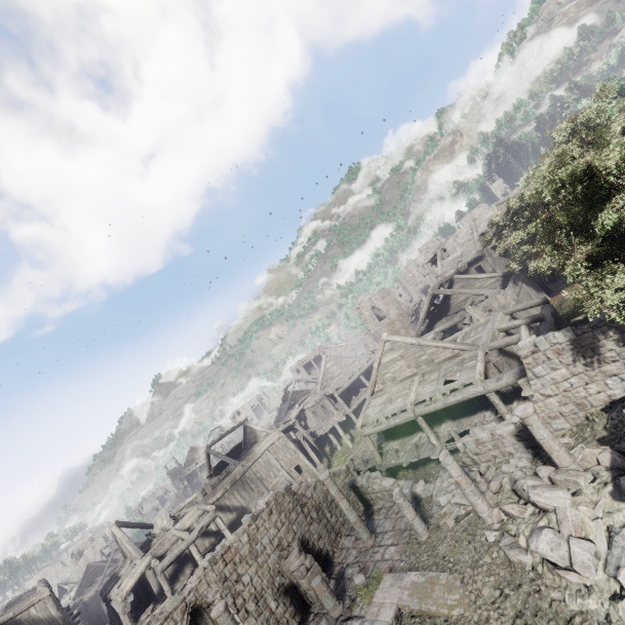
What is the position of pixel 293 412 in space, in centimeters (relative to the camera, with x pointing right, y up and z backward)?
(-248, -1267, -4143)

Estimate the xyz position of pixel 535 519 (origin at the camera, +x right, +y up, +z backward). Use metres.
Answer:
(6.94, -6.49, -10.30)

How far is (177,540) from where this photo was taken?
937 inches

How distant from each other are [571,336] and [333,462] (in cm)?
2630

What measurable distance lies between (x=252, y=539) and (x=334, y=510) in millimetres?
5291

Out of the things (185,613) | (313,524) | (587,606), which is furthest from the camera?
(313,524)

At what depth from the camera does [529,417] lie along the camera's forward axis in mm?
10204

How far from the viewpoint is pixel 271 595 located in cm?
1481

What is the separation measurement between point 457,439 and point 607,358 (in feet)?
27.7

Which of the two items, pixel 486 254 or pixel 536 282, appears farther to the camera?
pixel 486 254

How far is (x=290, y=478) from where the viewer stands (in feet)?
99.5

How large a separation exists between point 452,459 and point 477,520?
9.10ft

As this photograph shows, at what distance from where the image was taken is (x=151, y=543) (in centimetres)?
2506

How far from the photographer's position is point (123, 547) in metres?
26.1

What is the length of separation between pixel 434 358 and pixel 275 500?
1168 cm

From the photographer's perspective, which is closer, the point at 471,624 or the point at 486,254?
the point at 471,624

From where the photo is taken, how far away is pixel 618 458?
30.5ft

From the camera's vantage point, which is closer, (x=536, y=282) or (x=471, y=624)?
(x=471, y=624)

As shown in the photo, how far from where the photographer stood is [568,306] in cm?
2134

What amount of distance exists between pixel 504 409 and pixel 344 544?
11.1 meters

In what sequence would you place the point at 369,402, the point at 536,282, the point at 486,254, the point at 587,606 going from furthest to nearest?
1. the point at 486,254
2. the point at 536,282
3. the point at 369,402
4. the point at 587,606

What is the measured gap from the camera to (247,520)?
16037 mm

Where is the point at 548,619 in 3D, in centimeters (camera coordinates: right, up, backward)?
(585, -762, -818)
